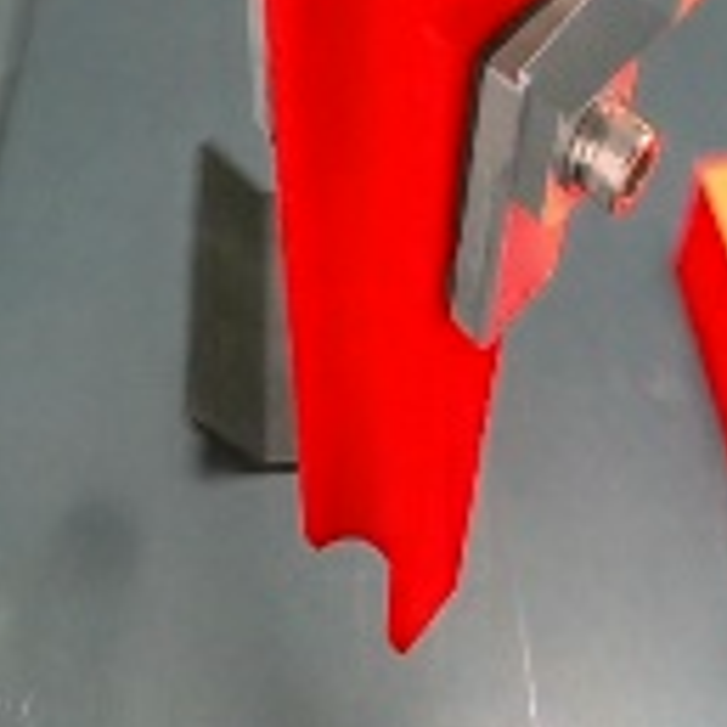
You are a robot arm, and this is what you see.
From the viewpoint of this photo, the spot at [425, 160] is 141 mm away.
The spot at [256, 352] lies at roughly 396 mm from the camera.
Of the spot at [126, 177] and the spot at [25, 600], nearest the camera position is the spot at [25, 600].
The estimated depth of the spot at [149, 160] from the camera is 467 mm.
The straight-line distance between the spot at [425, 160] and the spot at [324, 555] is 238 mm.
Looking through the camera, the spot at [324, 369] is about 202 mm away.
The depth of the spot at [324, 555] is 363 mm.
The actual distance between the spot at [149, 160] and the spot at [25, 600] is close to 191 mm.
